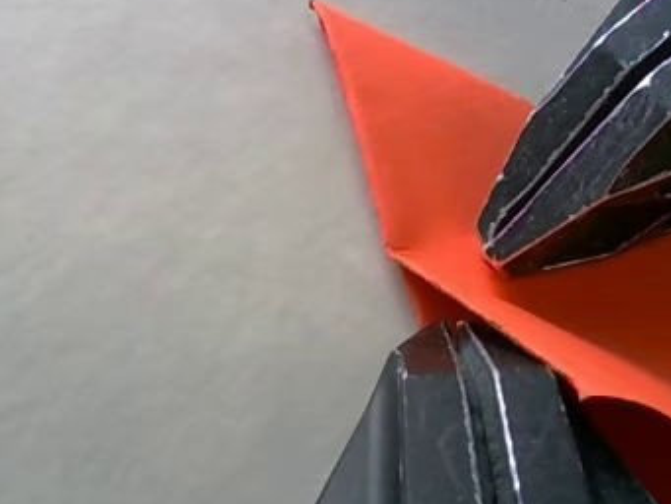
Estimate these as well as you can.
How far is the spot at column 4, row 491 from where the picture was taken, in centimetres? Roughly 8.7 centimetres.
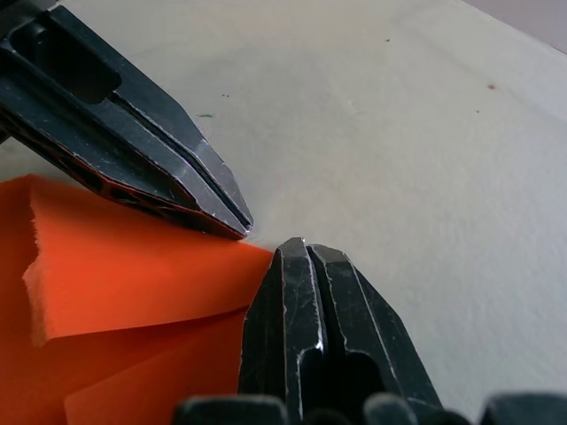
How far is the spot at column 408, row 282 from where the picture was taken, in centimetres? Roughly 10.0 centimetres.
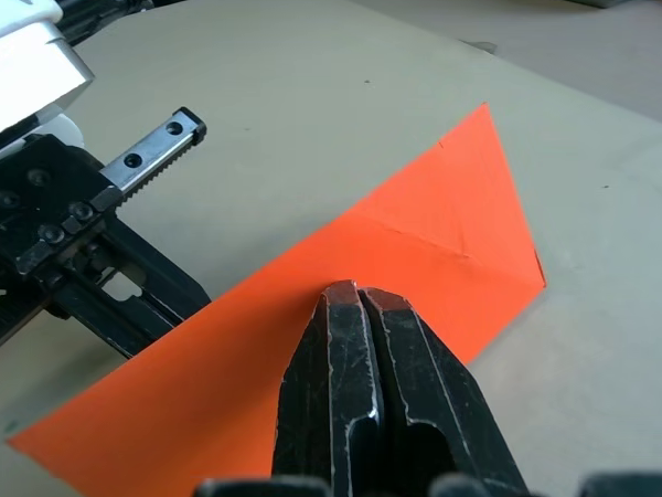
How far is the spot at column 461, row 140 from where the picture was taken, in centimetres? Roughly 12.9 centimetres.
